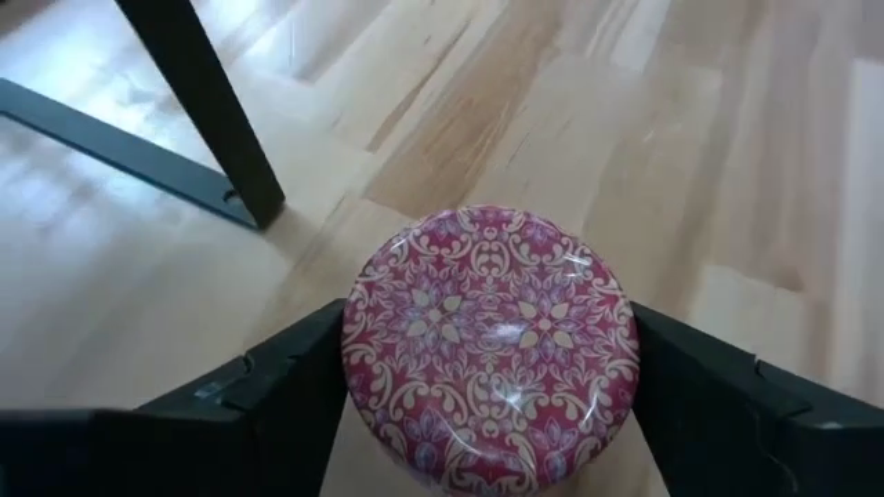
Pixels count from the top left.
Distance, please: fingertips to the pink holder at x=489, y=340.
0.017 m
